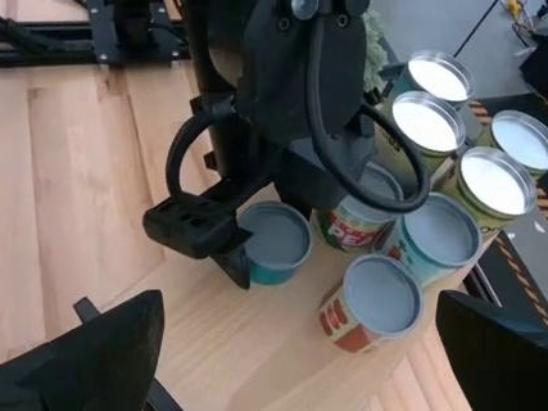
Question: Please say if the silver-topped can located at (492, 186) is on the left or right of the tool.
Answer: Right.

Question: Tool tip moves 12 cm along its heading. Still short of the silver-topped can located at (492, 186) afterwards? Return a boolean.
Answer: True

Question: State the gripper-frame displacement from the fingertips to the tomato-labelled can located at (371, 307). Give it in cm.
Answer: Right by 6.6 cm / down by 10.3 cm / forward by 17.4 cm.

Question: How far is the fingertip position from the teal can located at (280, 243)? Give it in cm.
Answer: About 23.9 cm.

